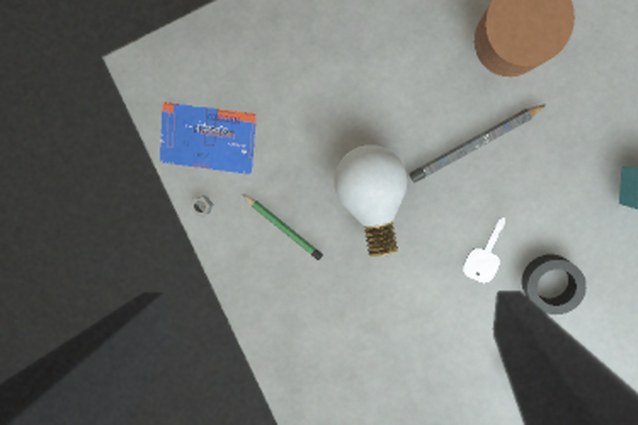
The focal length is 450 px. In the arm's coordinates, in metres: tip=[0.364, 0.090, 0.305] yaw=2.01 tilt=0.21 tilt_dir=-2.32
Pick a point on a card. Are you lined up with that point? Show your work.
Card: pixel (208, 138)
Spot straight below the gripper: (380, 199)
Offset right in the image ≈ -0.157 m
Offset up in the image ≈ 0.047 m
Image right, in the arm's axes = (cos(yaw), sin(yaw)) = (cos(2.01), sin(2.01)) = (-0.425, 0.905)
Image up, in the arm's axes = (-sin(yaw), cos(yaw)) = (-0.905, -0.425)
Move = offset right · image right + offset up · image up = -0.157 · (-0.425, 0.905) + 0.047 · (-0.905, -0.425) = (0.024, -0.162) m
Goal = tip + move = (0.364, 0.090) + (0.024, -0.162) = (0.388, -0.072) m
Length of the move = √(0.024² + (-0.162)²) = 0.164 m
Lined up (within 0.02 m)? 0.164 ≥ 0.02, so no
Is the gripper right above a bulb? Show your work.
Bulb: pixel (373, 192)
Spot straight below the gripper: (380, 199)
Offset right in the image ≈ -0.005 m
Offset up in the image ≈ 0.005 m
Image right, in the arm's axes = (cos(yaw), sin(yaw)) = (cos(2.01), sin(2.01)) = (-0.425, 0.905)
Image up, in the arm's axes = (-sin(yaw), cos(yaw)) = (-0.905, -0.425)
Move = offset right · image right + offset up · image up = -0.005 · (-0.425, 0.905) + 0.005 · (-0.905, -0.425) = (-0.002, -0.007) m
Goal = tip + move = (0.364, 0.090) + (-0.002, -0.007) = (0.362, 0.083) m
Length of the move = √((-0.002)² + (-0.007)²) = 0.007 m
Lined up (within 0.02 m)? 0.007 < 0.02, so yes
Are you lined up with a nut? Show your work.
Nut: pixel (196, 206)
Spot straight below the gripper: (380, 199)
Offset right in the image ≈ -0.171 m
Offset up in the image ≈ -0.015 m
Image right, in the arm's axes = (cos(yaw), sin(yaw)) = (cos(2.01), sin(2.01)) = (-0.425, 0.905)
Image up, in the arm's axes = (-sin(yaw), cos(yaw)) = (-0.905, -0.425)
Move = offset right · image right + offset up · image up = -0.171 · (-0.425, 0.905) + (-0.015) · (-0.905, -0.425) = (0.086, -0.148) m
Goal = tip + move = (0.364, 0.090) + (0.086, -0.148) = (0.450, -0.058) m
Length of the move = √(0.086² + (-0.148)²) = 0.171 m
Lined up (within 0.02 m)? 0.171 ≥ 0.02, so no
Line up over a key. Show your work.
Key: pixel (484, 259)
Spot straight below the gripper: (380, 199)
Offset right in the image ≈ 0.088 m
Offset up in the image ≈ -0.059 m
Image right, in the arm's axes = (cos(yaw), sin(yaw)) = (cos(2.01), sin(2.01)) = (-0.425, 0.905)
Image up, in the arm's axes = (-sin(yaw), cos(yaw)) = (-0.905, -0.425)
Move = offset right · image right + offset up · image up = 0.088 · (-0.425, 0.905) + (-0.059) · (-0.905, -0.425) = (0.016, 0.105) m
Goal = tip + move = (0.364, 0.090) + (0.016, 0.105) = (0.380, 0.195) m
Length of the move = √(0.016² + 0.105²) = 0.106 m
Lined up before moving (within 0.02 m)? 0.106 ≥ 0.02, so no
